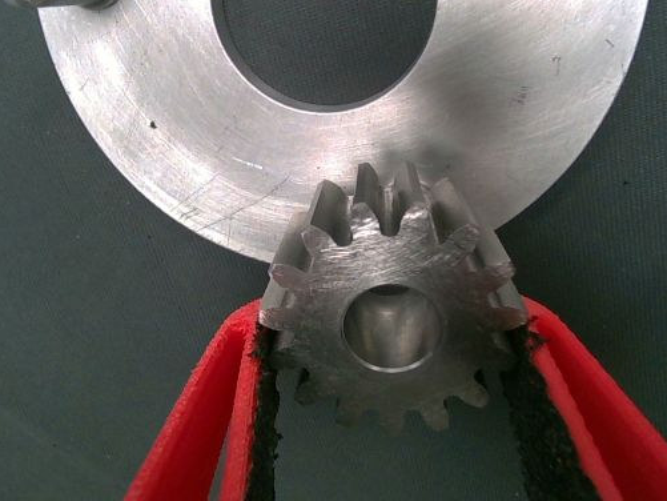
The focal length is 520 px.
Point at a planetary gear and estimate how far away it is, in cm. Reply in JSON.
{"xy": [390, 308], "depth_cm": 8.6}
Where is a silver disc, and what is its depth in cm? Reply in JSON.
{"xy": [537, 115], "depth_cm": 11.5}
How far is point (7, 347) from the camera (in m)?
0.165
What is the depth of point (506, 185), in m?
0.121
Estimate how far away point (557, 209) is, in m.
0.129
